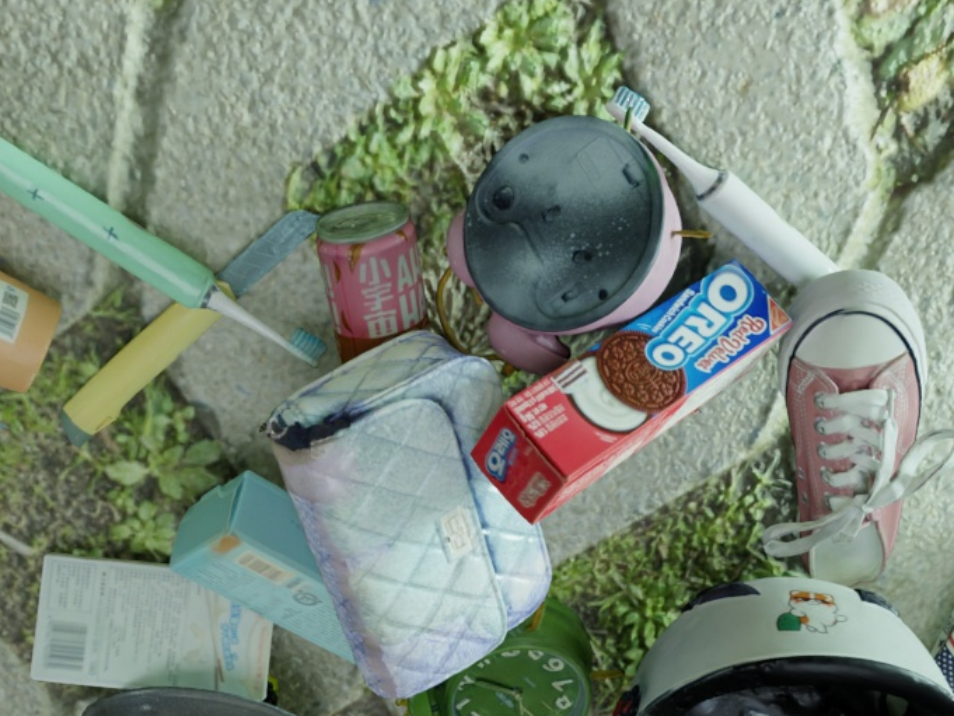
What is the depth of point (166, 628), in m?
0.85
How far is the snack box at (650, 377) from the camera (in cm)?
72.6
